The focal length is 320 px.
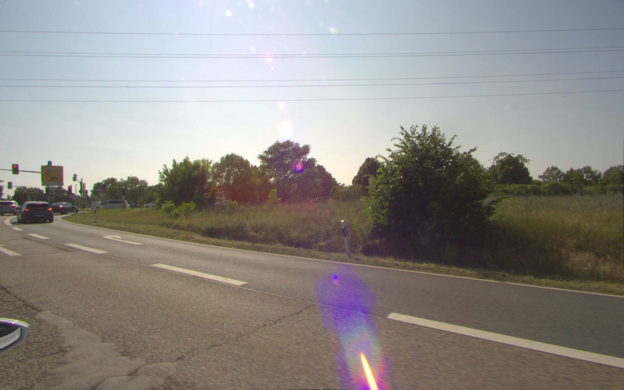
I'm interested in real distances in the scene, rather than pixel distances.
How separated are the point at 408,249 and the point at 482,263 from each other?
2.07 m

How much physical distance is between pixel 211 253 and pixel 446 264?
274 inches

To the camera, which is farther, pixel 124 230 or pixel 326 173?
pixel 326 173

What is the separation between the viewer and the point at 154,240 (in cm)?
1259

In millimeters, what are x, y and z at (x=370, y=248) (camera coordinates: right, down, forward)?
(2031, 1582, 11043)

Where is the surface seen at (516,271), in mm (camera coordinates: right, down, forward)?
(5248, 1732, 8194)

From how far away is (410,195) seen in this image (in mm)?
10580

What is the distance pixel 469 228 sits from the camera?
9.40 meters

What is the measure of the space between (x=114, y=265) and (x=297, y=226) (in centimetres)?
741

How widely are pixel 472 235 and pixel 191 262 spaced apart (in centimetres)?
827

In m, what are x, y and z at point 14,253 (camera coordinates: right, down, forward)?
(-8.49, 1.43, 9.09)

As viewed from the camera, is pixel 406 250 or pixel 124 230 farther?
pixel 124 230

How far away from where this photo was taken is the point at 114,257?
8.70 m

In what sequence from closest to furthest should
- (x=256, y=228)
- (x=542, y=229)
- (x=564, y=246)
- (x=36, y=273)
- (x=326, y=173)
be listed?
1. (x=36, y=273)
2. (x=564, y=246)
3. (x=542, y=229)
4. (x=256, y=228)
5. (x=326, y=173)

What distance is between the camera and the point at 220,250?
10.4 meters

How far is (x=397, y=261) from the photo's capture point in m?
9.59

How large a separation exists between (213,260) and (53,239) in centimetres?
832

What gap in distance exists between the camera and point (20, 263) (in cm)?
762

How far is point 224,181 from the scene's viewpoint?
1873 inches

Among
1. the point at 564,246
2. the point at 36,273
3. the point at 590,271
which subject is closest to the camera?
the point at 36,273

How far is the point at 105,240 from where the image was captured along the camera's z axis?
12415 millimetres

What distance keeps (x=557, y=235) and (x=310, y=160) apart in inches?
1599

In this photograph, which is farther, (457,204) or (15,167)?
(15,167)
